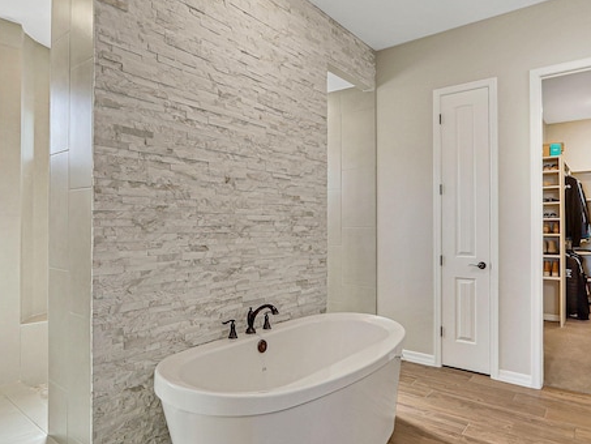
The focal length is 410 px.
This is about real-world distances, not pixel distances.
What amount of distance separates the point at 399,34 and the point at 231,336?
297cm

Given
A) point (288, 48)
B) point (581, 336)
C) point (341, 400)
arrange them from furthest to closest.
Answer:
point (581, 336) > point (288, 48) > point (341, 400)

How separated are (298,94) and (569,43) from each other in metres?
2.07

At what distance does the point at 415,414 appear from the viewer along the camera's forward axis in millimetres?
2758

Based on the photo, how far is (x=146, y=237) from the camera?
2035 mm

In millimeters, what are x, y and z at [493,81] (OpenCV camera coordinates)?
(1631, -1157, 3316)

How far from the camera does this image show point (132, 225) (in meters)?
1.98

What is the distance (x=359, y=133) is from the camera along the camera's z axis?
418 centimetres

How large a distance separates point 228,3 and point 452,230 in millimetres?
2507

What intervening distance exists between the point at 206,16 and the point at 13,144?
6.26 feet

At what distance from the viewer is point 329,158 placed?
450 centimetres

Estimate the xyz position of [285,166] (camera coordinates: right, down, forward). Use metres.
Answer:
(-0.07, -0.40, 2.90)

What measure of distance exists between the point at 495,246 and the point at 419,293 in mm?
791

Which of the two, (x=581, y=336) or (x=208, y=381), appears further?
(x=581, y=336)

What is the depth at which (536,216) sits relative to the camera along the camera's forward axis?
10.3 feet

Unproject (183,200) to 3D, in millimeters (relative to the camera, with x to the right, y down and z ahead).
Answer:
(-601, -119, 2207)

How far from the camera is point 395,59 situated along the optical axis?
3.87 metres

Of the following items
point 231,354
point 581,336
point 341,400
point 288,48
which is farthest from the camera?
point 581,336

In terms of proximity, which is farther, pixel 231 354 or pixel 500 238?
pixel 500 238

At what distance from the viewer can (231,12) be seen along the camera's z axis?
97.3 inches

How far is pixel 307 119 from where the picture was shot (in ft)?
10.2

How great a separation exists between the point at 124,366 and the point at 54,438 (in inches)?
25.4

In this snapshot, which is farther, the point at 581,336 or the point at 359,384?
the point at 581,336
